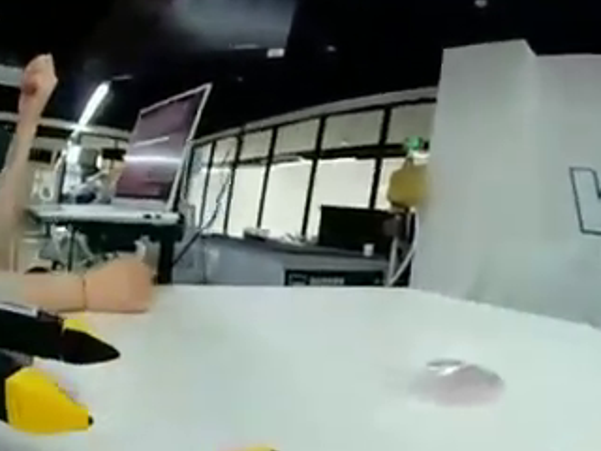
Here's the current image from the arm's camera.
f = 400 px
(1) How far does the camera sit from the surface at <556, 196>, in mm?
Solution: 2667 millimetres
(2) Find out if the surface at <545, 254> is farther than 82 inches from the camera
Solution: yes
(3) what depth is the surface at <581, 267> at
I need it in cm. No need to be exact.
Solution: 242 centimetres
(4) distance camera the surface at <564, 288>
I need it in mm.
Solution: 2497 millimetres
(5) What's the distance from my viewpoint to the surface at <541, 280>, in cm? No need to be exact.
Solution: 265 centimetres
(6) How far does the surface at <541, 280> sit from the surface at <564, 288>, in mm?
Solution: 199 millimetres
